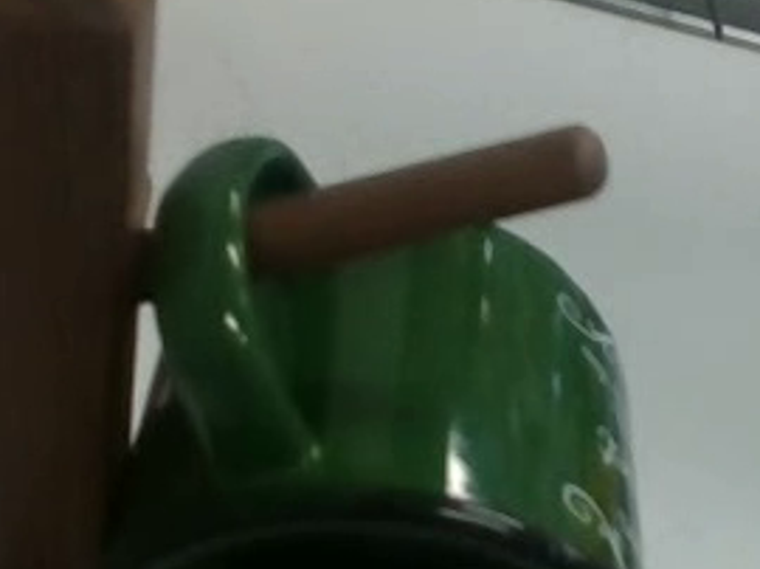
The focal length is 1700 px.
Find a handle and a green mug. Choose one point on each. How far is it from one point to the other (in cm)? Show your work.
Handle: pixel (237, 398), depth ≈ 21.2 cm
Green mug: pixel (381, 536), depth ≈ 21.0 cm
Difference across the image ≈ 2.5 cm
Depth difference = 21.2 - 21.0 = 0.2 cm
Straight-line distance = sqrt(difference across the image^2 + depth difference^2) = sqrt(2.5^2 + 0.2^2) = 2.5 cm
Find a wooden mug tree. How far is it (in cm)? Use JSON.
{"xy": [29, 221], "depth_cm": 20.5}
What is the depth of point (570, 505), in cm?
22.3
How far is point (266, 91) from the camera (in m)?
0.68
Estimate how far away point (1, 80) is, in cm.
18.9
